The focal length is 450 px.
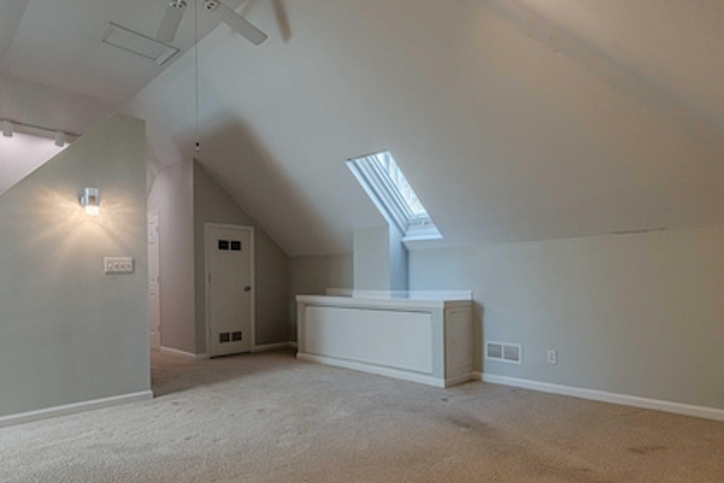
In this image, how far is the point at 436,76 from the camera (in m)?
3.51

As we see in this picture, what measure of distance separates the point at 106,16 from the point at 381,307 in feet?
11.9

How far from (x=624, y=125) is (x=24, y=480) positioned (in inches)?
164

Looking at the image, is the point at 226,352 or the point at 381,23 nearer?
the point at 381,23

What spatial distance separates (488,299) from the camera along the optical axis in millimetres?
4561

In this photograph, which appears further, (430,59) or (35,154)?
(35,154)

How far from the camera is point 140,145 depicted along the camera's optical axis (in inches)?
161

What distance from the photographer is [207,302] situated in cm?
632

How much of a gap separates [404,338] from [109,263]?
285 centimetres

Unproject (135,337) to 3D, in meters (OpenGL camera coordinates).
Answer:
(-2.00, -0.87, -3.94)

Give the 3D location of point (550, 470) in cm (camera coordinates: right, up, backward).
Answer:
(106, -128, -234)

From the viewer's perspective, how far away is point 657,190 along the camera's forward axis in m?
3.30

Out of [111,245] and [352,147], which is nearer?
[111,245]

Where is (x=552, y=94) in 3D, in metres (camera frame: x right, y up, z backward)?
(1.30, 0.98, -3.10)

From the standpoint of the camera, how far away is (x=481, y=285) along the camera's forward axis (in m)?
4.63

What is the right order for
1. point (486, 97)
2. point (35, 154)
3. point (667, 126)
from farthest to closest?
1. point (35, 154)
2. point (486, 97)
3. point (667, 126)

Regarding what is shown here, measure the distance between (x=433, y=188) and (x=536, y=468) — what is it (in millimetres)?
2746

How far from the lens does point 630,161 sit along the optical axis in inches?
126

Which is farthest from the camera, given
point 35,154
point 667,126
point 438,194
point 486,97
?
point 35,154

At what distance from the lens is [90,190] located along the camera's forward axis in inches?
147

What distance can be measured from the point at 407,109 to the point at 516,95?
965 mm

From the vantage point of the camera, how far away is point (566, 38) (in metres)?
2.61

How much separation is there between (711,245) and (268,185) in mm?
4873
